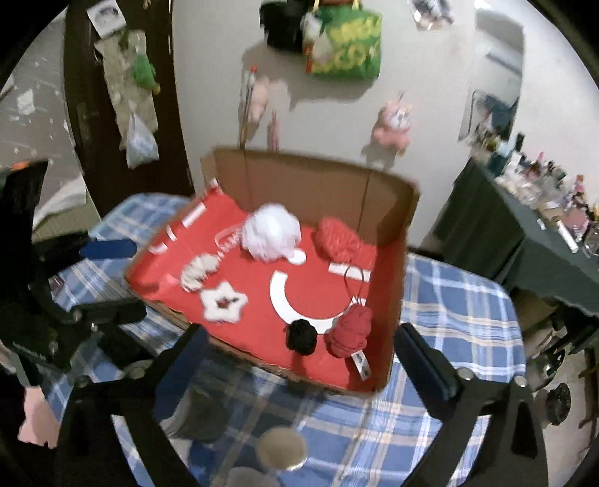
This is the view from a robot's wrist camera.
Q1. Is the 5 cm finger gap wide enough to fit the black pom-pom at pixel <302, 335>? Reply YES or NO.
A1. YES.

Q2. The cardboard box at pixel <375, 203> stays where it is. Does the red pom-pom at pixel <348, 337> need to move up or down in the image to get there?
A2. Up.

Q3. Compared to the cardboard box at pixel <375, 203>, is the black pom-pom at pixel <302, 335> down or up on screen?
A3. Down.

